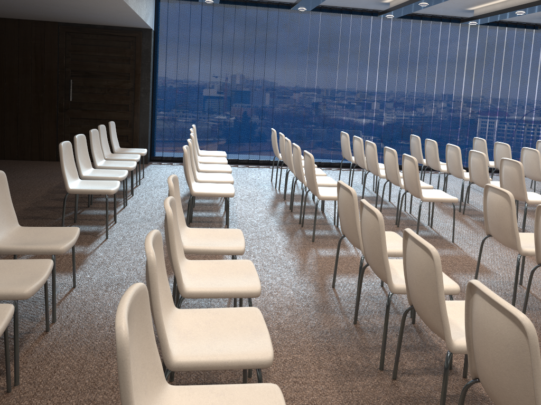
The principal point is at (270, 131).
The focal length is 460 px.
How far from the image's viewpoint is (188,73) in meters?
8.64

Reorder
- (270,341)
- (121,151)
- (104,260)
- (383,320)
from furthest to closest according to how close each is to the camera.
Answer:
1. (121,151)
2. (104,260)
3. (383,320)
4. (270,341)

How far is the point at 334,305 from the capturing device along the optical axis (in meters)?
3.37

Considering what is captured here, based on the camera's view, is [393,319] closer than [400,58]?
Yes

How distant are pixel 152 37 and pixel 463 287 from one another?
660 centimetres

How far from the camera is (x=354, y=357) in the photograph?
2721 mm

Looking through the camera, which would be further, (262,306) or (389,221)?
(389,221)

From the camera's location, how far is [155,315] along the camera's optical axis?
179 centimetres

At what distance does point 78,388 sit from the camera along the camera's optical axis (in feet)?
7.60

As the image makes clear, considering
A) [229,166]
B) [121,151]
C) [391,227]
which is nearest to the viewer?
[391,227]

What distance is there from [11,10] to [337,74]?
5.64m

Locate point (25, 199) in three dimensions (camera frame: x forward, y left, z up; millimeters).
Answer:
(5691, 3016, -843)

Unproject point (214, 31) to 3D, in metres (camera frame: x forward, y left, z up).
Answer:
(8.63, 1.04, 1.86)

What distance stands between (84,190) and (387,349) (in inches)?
121

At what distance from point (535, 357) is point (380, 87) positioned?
805 centimetres

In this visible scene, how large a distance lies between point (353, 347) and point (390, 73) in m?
7.07

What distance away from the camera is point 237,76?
8792mm

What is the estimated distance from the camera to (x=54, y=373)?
7.95 feet

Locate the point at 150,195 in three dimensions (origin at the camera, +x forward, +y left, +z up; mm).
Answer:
(6223, 1615, -872)

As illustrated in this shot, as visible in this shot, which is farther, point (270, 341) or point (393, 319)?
point (393, 319)

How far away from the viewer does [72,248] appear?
337 cm

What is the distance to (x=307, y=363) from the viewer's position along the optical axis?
2643mm

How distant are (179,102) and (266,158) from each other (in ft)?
6.55
